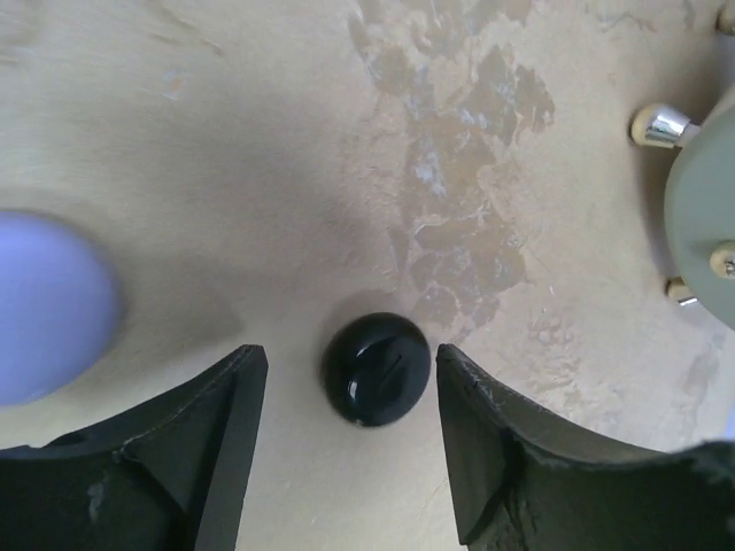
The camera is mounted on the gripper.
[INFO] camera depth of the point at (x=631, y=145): 0.282 m
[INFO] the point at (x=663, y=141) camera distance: 0.266 m
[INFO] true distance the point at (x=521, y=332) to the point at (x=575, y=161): 0.102 m
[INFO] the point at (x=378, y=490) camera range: 0.221 m
